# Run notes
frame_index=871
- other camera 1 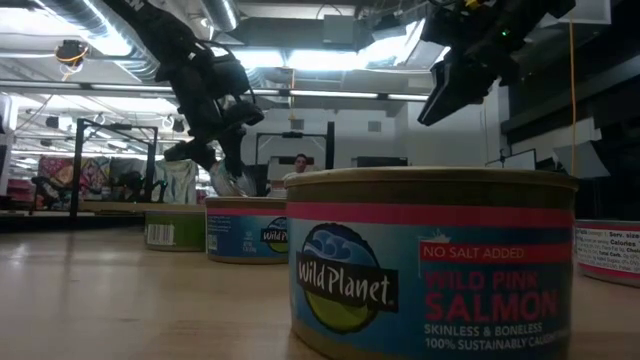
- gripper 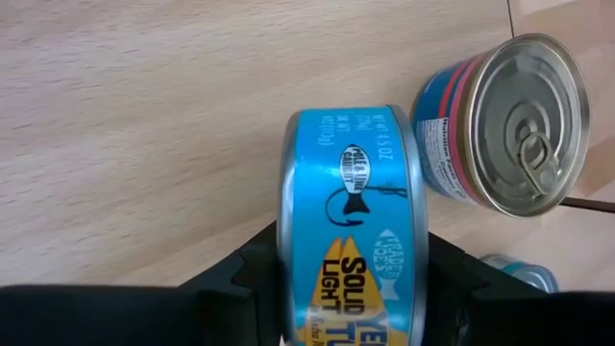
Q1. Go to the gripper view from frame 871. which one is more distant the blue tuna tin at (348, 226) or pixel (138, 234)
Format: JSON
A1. {"value": "pixel (138, 234)"}

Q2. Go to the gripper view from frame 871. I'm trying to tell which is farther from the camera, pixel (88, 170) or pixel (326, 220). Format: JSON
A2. {"value": "pixel (88, 170)"}

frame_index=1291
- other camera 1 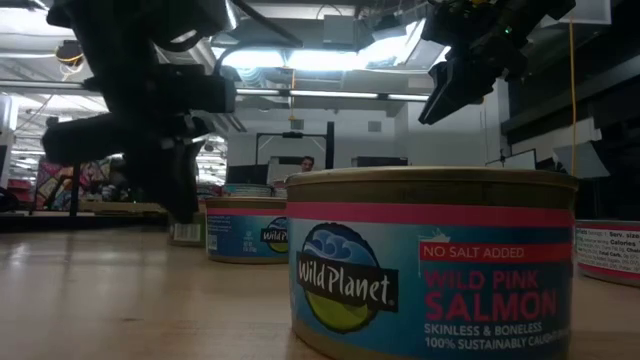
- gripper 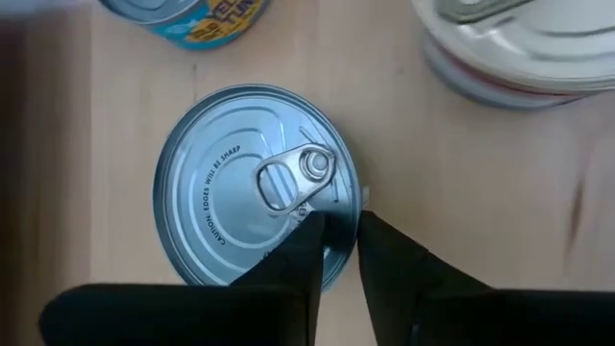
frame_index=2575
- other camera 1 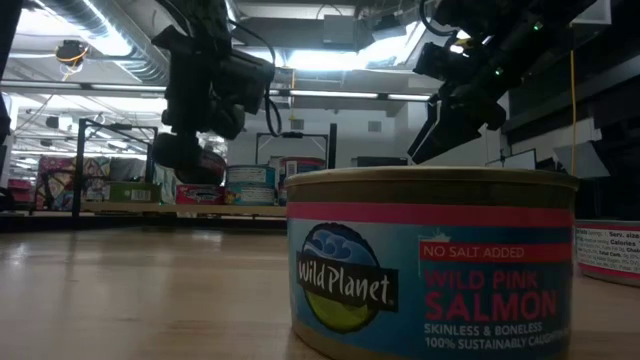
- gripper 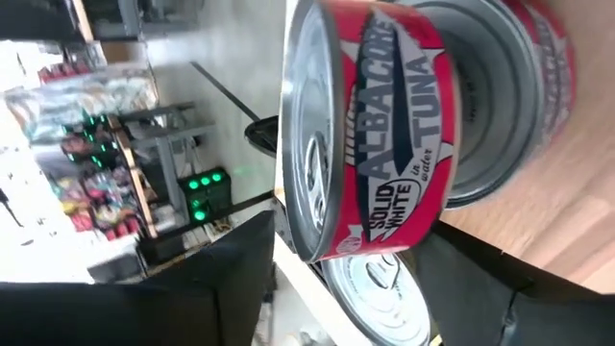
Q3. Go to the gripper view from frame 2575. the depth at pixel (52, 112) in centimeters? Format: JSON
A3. {"value_cm": 363.7}

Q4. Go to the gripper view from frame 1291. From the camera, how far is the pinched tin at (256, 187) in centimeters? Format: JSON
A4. {"value_cm": 10.9}

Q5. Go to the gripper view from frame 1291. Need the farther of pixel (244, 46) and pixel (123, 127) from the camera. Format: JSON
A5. {"value": "pixel (123, 127)"}

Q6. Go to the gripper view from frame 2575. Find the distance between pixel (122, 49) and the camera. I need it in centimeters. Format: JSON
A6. {"value_cm": 396.0}

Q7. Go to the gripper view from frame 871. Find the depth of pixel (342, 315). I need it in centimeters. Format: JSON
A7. {"value_cm": 7.3}

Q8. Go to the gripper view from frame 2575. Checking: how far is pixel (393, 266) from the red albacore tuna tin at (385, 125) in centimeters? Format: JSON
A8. {"value_cm": 11.2}

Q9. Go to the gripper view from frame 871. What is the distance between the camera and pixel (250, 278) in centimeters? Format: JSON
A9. {"value_cm": 6.3}

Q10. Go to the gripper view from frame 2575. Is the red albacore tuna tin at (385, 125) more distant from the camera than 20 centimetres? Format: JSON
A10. {"value": false}

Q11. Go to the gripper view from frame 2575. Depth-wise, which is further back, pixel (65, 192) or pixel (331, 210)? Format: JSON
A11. {"value": "pixel (65, 192)"}

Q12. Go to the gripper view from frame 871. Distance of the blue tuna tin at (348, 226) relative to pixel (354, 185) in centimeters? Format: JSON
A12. {"value_cm": 1.0}

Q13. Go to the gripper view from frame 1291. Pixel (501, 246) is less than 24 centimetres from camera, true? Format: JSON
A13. {"value": true}

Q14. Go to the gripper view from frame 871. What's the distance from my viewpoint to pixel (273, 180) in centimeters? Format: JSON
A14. {"value_cm": 14.0}

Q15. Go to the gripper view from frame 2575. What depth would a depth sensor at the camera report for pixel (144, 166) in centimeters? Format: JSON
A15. {"value_cm": 286.5}

